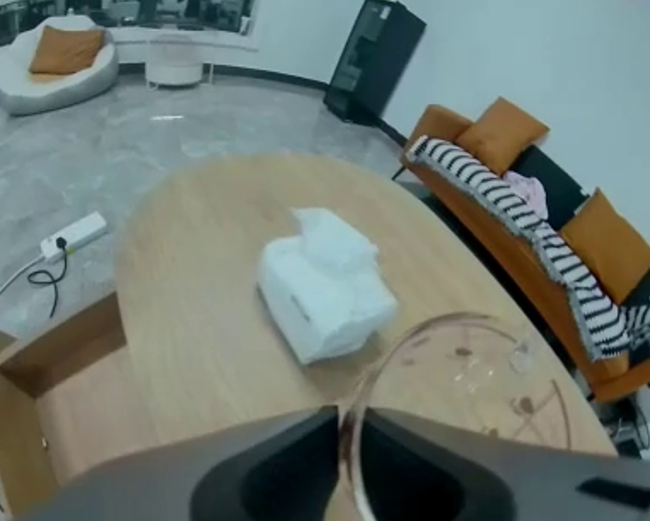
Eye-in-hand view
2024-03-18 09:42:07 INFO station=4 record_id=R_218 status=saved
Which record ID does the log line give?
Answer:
The record ID in the log line is R_218.
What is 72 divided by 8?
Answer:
72 divided by 8 is 9.
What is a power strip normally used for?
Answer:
Plugging in several electrical devices.
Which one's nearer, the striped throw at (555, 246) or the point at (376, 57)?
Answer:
the striped throw
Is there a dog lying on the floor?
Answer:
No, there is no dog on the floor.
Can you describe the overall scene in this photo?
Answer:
The camera looks down on a light wooden table with a rounded end, in a room with a grey floor and pale walls. A pack of tissues sits on the table, and a clear, round-rimmed container is close to the gripper. An orange-brown sofa with cushions stands to the right, and a pale rounded armchair is in the upper left.
